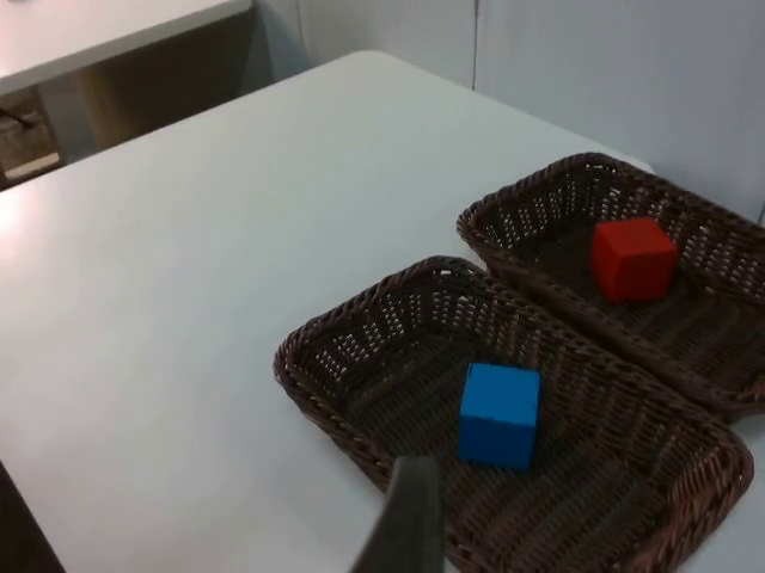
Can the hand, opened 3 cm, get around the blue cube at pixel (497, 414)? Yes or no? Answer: No.
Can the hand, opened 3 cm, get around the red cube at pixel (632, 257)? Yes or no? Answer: No.
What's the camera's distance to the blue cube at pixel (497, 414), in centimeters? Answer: 48.3
